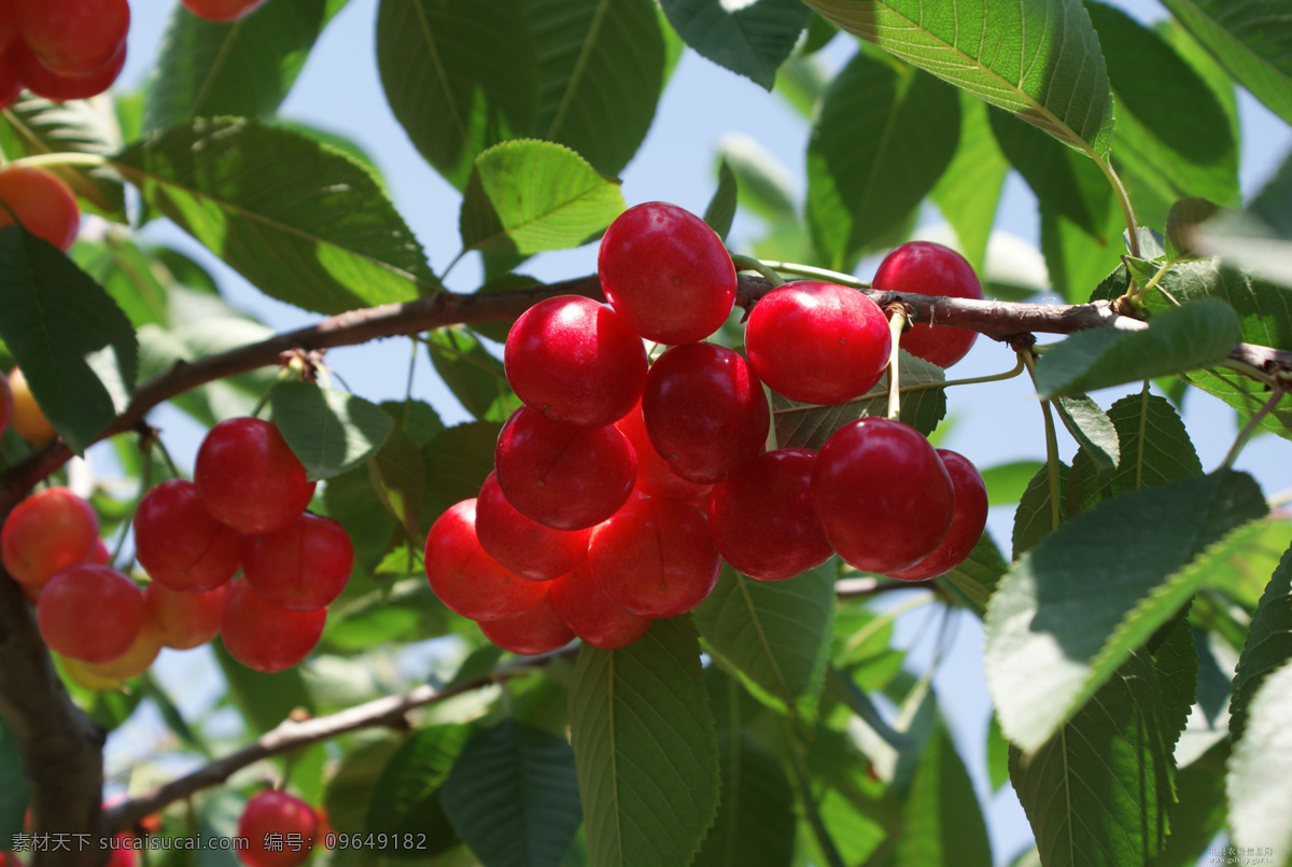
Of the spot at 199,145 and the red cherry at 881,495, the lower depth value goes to the red cherry at 881,495.
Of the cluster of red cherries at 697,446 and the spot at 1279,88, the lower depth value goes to the cluster of red cherries at 697,446.
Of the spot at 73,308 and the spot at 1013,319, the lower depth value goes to the spot at 1013,319.
